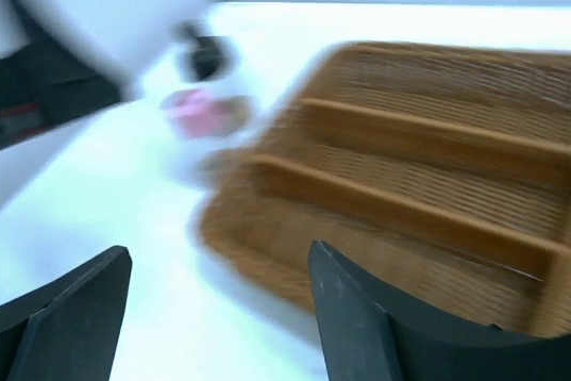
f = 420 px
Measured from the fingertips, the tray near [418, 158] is 31cm away.
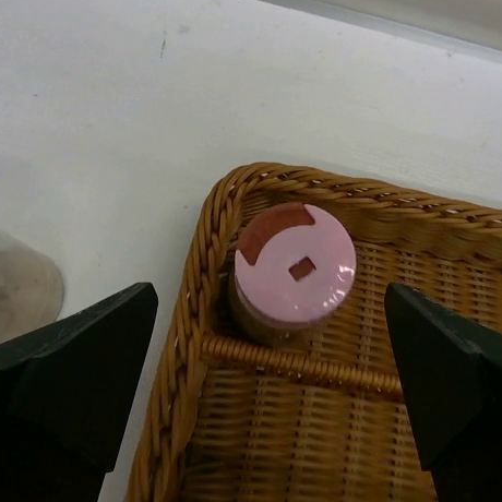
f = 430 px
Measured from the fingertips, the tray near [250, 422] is 13cm away.
